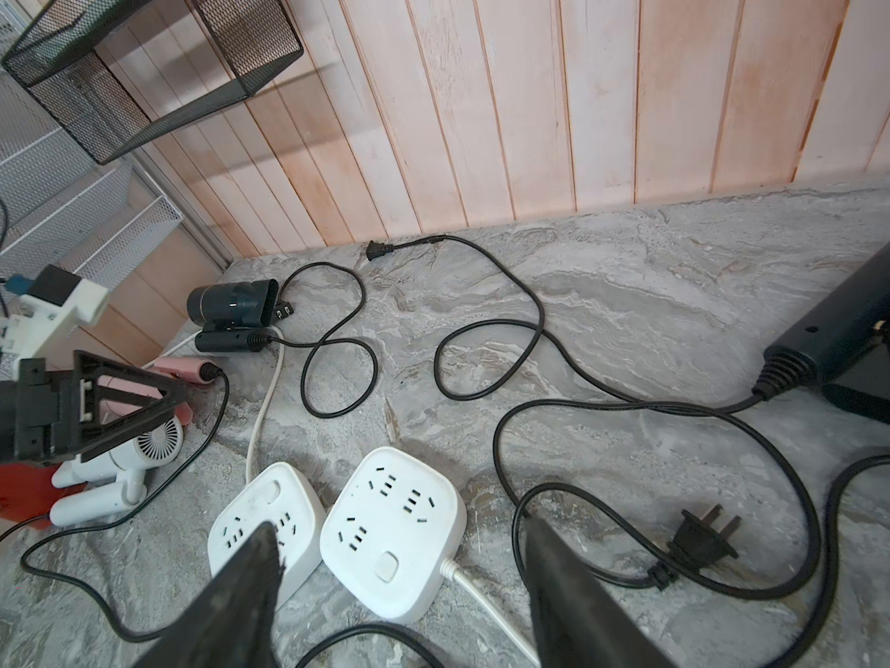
Before approaching the black plug at pixel (698, 546), the arm must first move 17.1 centimeters to the right and 11.5 centimeters down.
The TCP must translate sideways to align with the white square power strip at pixel (394, 525), by 0.9 centimeters to the left.
Looking down the gripper's axis, the fingertips are behind the black plug at pixel (698, 546) by 8.1 centimeters.
The white square power strip at pixel (394, 525) has a depth from the camera of 28.2 centimeters.
